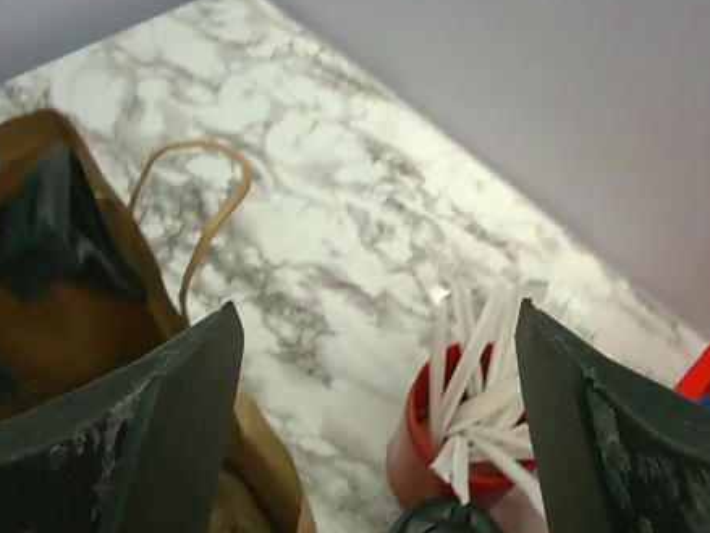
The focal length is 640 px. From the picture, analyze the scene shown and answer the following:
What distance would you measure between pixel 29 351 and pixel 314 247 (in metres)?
0.301

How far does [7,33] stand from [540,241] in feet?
2.252

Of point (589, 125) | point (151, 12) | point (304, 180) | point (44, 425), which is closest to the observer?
point (44, 425)

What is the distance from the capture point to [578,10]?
1.852 feet

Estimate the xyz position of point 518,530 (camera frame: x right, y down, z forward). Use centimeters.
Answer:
(14.2, 23.0, 54.9)

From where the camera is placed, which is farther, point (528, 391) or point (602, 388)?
point (528, 391)

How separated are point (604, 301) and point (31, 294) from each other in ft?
1.994

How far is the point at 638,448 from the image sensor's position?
7.3cm

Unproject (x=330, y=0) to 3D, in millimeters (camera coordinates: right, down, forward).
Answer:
(-32, -348, 821)

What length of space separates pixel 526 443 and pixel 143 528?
378mm

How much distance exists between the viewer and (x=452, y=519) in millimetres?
437

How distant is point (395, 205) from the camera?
0.729 metres

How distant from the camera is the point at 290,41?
867mm

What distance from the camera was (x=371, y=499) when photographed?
55.5cm

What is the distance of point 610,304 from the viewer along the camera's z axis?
2.230 ft

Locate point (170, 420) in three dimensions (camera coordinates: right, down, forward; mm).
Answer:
(-29, 25, 105)

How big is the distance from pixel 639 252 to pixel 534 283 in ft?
0.998

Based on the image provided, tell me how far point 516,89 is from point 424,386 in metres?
0.368

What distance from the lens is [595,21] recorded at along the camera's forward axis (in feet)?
1.826

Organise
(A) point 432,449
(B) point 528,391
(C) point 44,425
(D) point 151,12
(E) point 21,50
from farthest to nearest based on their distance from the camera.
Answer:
(D) point 151,12 → (E) point 21,50 → (A) point 432,449 → (B) point 528,391 → (C) point 44,425

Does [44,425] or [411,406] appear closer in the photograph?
[44,425]

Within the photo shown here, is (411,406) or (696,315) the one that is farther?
(696,315)

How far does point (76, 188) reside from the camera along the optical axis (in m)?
0.262
